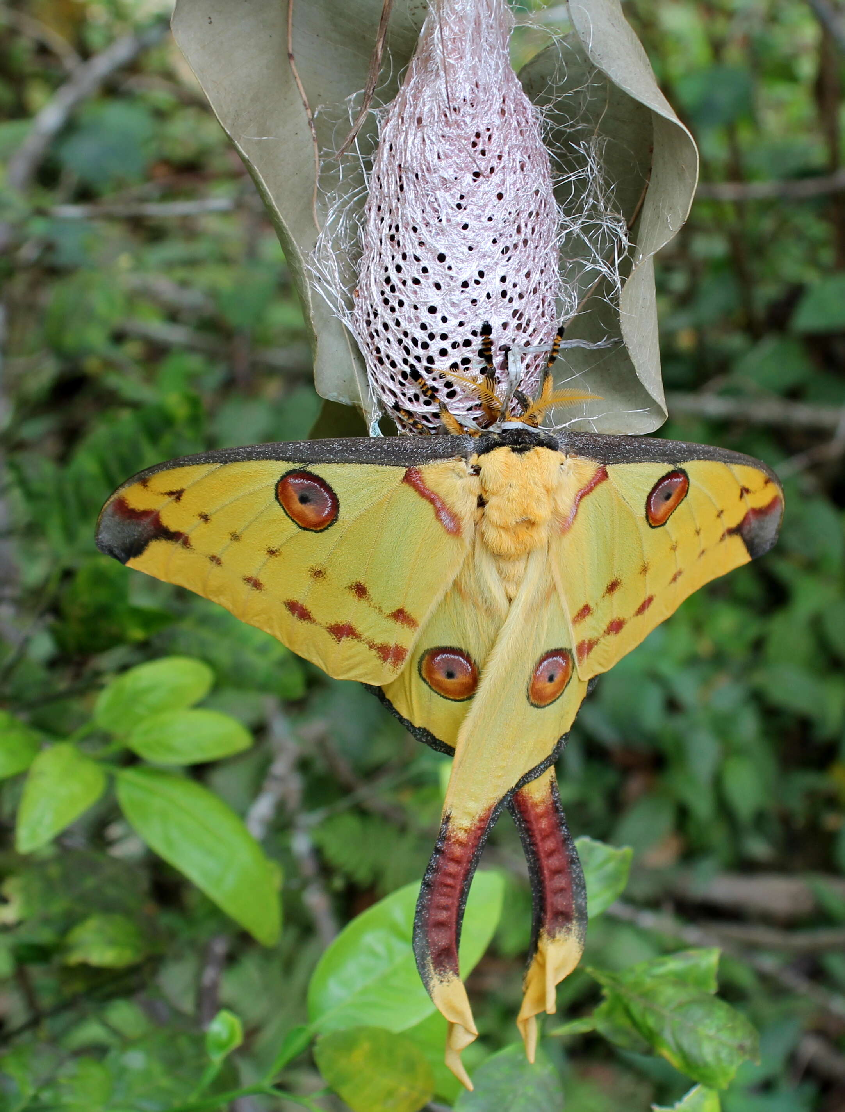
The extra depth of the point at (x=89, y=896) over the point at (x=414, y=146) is 0.113 m.
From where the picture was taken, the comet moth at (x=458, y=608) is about 0.337 m away.
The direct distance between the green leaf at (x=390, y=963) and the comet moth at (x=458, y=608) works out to 0.109 m.
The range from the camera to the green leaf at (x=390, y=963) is 0.371 m.
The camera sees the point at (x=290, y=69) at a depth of 0.325 m.
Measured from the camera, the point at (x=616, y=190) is 0.347 m away.
